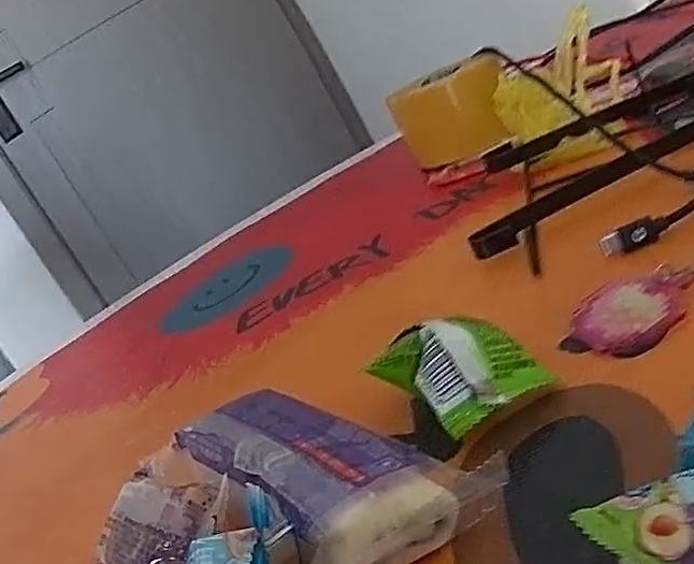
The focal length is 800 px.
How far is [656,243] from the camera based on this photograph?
30.3 centimetres

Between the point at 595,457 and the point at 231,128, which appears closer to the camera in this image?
the point at 595,457

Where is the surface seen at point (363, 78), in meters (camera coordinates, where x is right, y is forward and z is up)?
(0.045, 1.886, 0.489)

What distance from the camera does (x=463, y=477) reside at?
8.15 inches

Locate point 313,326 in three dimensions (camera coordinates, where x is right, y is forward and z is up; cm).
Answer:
(-1.6, 38.6, -2.1)

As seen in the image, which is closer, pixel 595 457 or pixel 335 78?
pixel 595 457

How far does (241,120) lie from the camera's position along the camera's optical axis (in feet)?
6.60

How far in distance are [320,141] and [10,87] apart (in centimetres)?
79.6

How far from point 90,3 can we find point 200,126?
42.0cm

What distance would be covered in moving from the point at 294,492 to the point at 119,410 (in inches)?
9.12

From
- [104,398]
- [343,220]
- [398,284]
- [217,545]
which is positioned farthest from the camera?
[343,220]

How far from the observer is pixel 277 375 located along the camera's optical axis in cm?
35.4

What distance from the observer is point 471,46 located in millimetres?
1299

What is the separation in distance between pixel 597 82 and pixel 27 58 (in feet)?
5.54

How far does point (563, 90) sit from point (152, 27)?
1.67 metres

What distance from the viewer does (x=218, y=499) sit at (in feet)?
0.79

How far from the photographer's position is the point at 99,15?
6.032ft

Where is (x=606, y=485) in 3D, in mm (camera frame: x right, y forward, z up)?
(71, 204, -52)

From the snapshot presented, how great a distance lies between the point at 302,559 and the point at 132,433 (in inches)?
7.97

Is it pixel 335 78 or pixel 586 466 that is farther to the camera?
pixel 335 78

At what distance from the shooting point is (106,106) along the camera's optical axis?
189.1 cm

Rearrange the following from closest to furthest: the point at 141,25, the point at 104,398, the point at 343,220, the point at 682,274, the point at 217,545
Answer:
the point at 217,545, the point at 682,274, the point at 104,398, the point at 343,220, the point at 141,25

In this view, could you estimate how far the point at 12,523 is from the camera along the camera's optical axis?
0.36m
